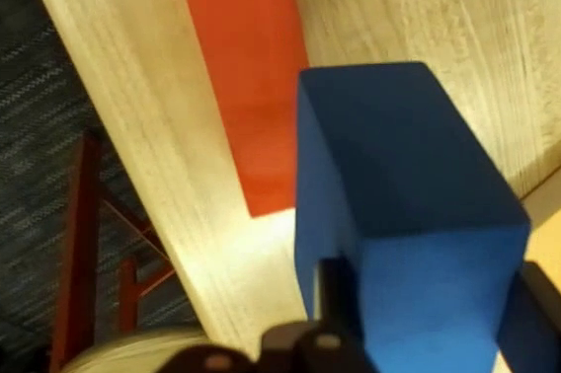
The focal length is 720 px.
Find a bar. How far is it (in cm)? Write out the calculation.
Position in the image: (247, 41)
Edges: (200, 47), (301, 20)
Apparent size = √((301 − 200)² + (47 − 20)²) = 105 px
True size ≈ 3.7 cm
Depth = focal length × true size / apparent size = 720 × 3.7 / 105 = 25.4 cm
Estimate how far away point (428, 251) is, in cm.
14.7
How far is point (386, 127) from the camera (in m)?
0.174
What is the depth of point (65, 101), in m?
1.298
